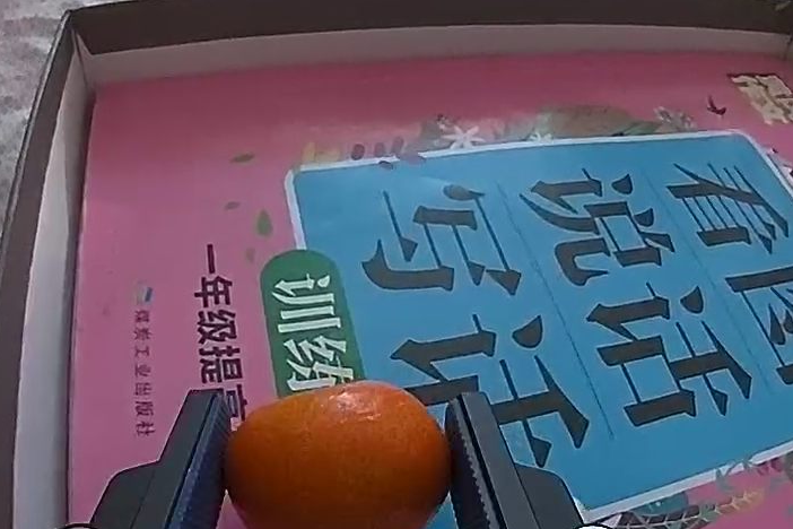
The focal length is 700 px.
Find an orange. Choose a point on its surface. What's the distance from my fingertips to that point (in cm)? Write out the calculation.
Where the fingertips would meet: pixel (342, 412), depth ≈ 13.1 cm
Orange: pixel (332, 473), depth ≈ 10.0 cm
Forward = object depth - fingertip depth = 10.0 - 13.1 = -3.1 cm
Right of the fingertips ≈ -0.1 cm
Down from the fingertips ≈ 0.2 cm
Total distance = √(forward² + right² + down²) = √((-3.1)² + (-0.1)² + 0.2²) = 3.1 cm
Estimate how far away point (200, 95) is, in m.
0.217
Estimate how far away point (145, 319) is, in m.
0.162
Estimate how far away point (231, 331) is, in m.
0.161
